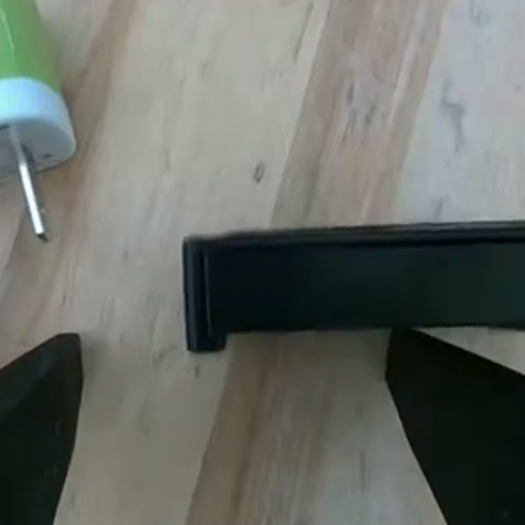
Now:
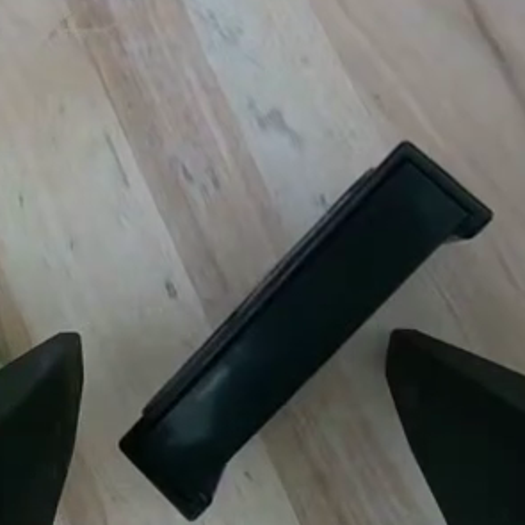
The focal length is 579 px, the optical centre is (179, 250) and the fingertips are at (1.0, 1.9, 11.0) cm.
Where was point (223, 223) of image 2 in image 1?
[348, 155]
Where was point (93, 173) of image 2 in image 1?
[273, 22]
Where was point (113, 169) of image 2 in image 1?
[292, 34]
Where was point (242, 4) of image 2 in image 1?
[506, 0]
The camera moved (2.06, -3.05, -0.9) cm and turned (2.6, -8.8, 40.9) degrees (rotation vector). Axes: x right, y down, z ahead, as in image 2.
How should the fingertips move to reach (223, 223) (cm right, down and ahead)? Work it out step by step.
In image 1: (348, 155)
Lens distortion: small
Without the rotation = (348, 155) rotated by (-2.6, 8.8, -40.9) degrees = (339, 55)
Parallax in y = 55 - 223 = -168 px
Pixels from centre = 55 - 250 = -195 px
Depth = (focal length * move down - pixels from centre * move ahead) / parallax = (579 * (-3.05) - (-195) * (-0.9)) / (-168) = (-1765.95 - 175.5) / (-168) = -1941.45 / (-168) = 11.6 cm
Right of the camera = (x - centre x) * depth / focal length = (223 - 179) * 11.6 / 579 = 0.9 cm
Down from the camera = (y - centre y) * depth / focal length = (223 - 250) * 11.6 / 579 = -0.5 cm
From the fingertips = (right, down, depth) - fingertips = (0.9, -0.5, 11.6) - (1.0, 1.9, 11.0) = (-0.1, -2.4, 0.6) cm
Between the fingers? no
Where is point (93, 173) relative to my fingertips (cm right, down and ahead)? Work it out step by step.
In image 1: (273, 22)
Lens distortion: small
Without the rotation = (273, 22) rotated by (-2.6, 8.8, -40.9) degrees = (191, 11)
Parallax in y = 11 - 173 = -162 px
Pixels from centre = 11 - 250 = -239 px
Depth = (focal length * move down - pixels from centre * move ahead) / parallax = (579 * (-3.05) - (-239) * (-0.9)) / (-162) = (-1765.95 - 215.1) / (-162) = -1981.05 / (-162) = 12.2 cm
Right of the camera = (x - centre x) * depth / focal length = (93 - 179) * 12.2 / 579 = -1.8 cm
Down from the camera = (y - centre y) * depth / focal length = (173 - 250) * 12.2 / 579 = -1.6 cm
From the fingertips = (right, down, depth) - fingertips = (-1.8, -1.6, 12.2) - (1.0, 1.9, 11.0) = (-2.8, -3.5, 1.2) cm
Between the fingers? no
